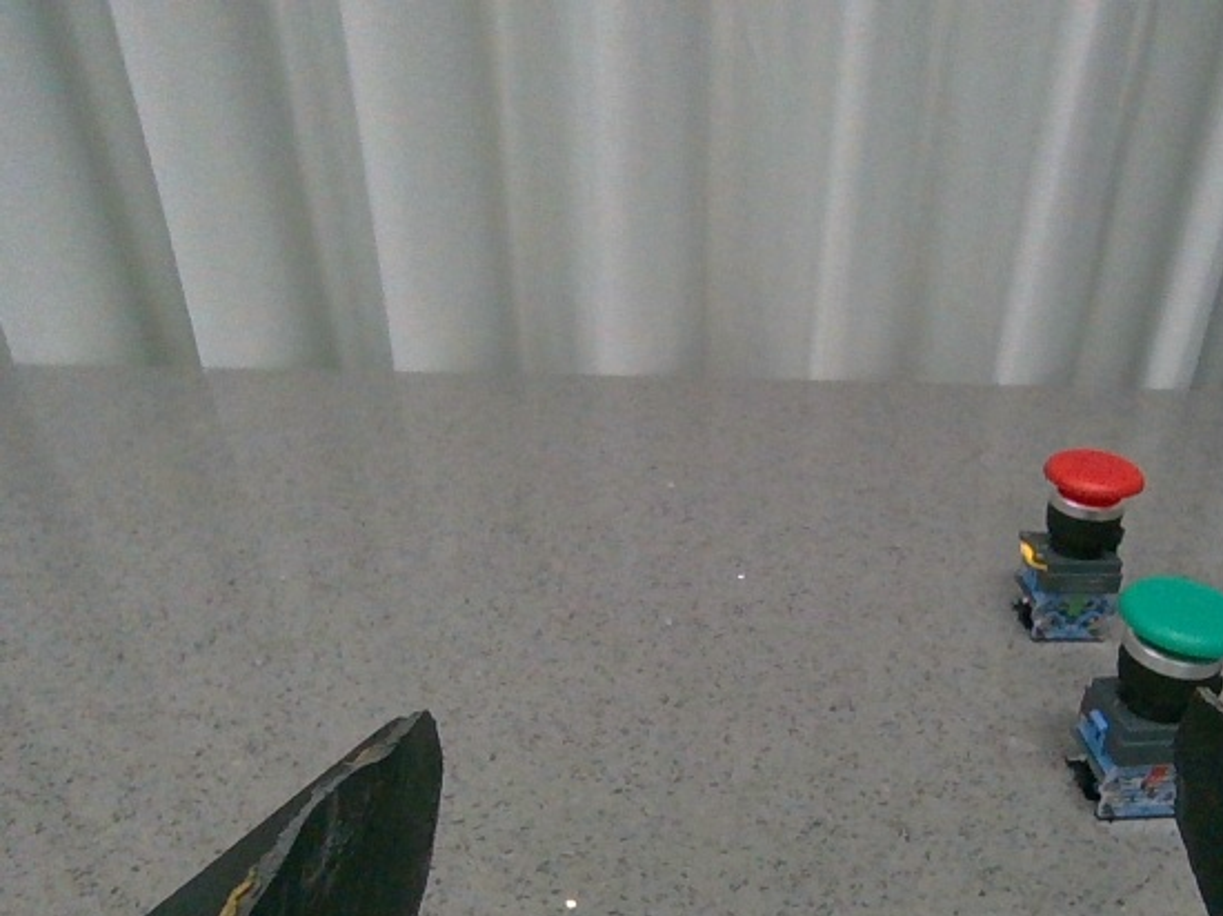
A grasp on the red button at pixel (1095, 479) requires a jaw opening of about 1.5 inches.
